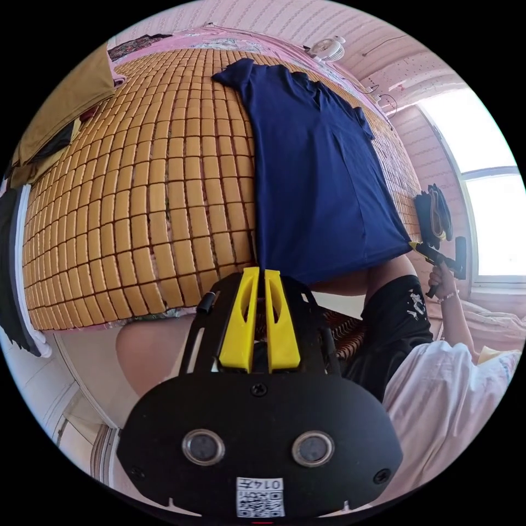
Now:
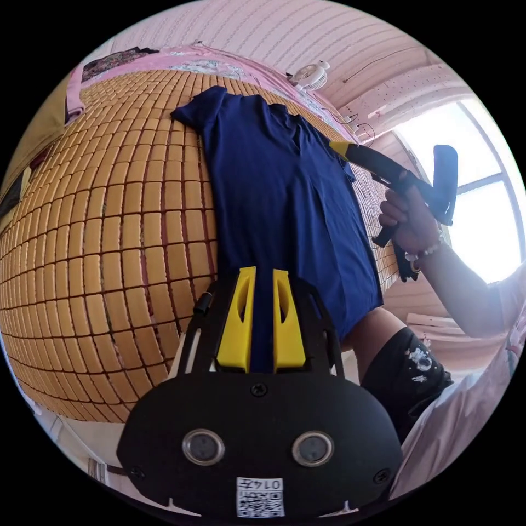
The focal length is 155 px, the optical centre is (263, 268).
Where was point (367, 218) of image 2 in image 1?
[388, 175]
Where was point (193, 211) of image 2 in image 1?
[239, 135]
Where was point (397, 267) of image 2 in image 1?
[419, 229]
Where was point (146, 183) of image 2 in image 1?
[202, 119]
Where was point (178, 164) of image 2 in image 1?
[224, 109]
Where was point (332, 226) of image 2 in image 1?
[351, 165]
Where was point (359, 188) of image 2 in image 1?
[380, 148]
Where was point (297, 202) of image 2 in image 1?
[318, 141]
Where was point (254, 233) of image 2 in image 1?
[284, 154]
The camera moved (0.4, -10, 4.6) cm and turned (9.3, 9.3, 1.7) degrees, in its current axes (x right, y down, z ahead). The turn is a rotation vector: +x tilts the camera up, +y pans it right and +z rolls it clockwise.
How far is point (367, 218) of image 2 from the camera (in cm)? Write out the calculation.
In image 1: (388, 175)
Lens distortion: too large to triangulate
Estimated depth: about 41.5 cm
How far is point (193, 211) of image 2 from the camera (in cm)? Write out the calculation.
In image 1: (239, 135)
Lens distortion: too large to triangulate
Estimated depth: about 15.0 cm
